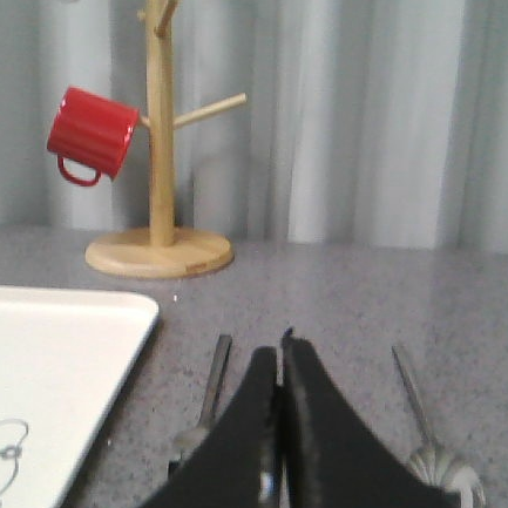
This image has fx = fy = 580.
How far does the hand have to reach forward to get level with the white plate at (14, 372)? Use a full sentence. The approach depth from the fingertips to the white plate at (14, 372) is about 0.208 meters.
What is the separation between the fingertips and the spoon at (434, 465)? Tell me briefly. Distance from the fingertips to the spoon at (434, 465): 0.215 meters.
The white plate at (14, 372), left of the hand or right of it? Use a full sentence. To line up with the white plate at (14, 372), the gripper must shift left.
